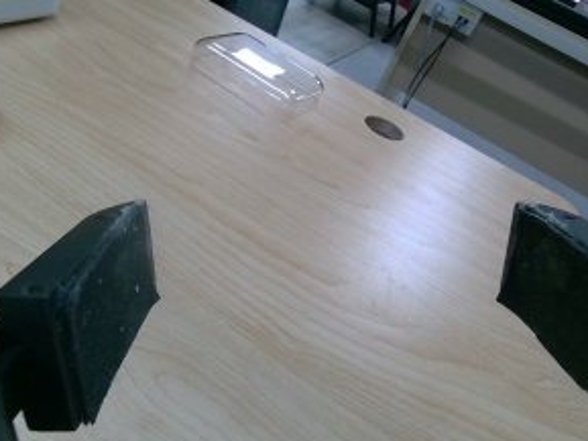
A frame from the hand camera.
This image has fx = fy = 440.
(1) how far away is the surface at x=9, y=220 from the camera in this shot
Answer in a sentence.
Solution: That's 27.7 centimetres.
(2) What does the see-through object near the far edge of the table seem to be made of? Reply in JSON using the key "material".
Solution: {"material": "clear plastic"}
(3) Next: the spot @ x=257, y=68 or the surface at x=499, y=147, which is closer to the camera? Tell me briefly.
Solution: Should be the spot @ x=257, y=68.
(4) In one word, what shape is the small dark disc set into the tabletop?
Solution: Round
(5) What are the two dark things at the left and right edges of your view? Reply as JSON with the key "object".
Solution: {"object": "gripper fingers"}
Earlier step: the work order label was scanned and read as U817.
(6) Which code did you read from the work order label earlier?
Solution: The work order label read U817.
